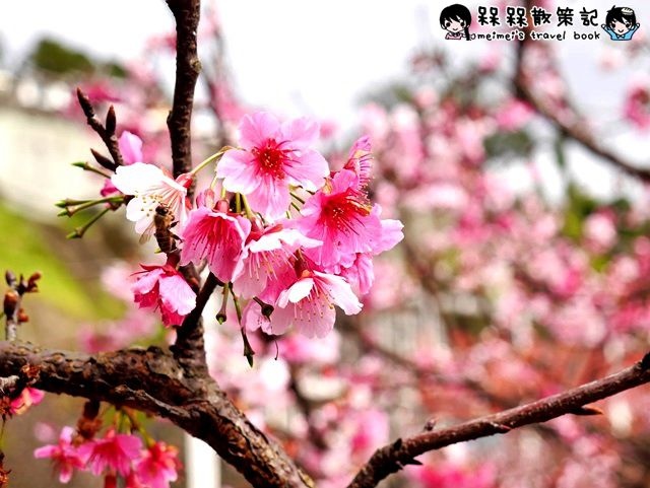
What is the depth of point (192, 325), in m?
0.352
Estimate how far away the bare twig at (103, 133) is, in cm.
35.5
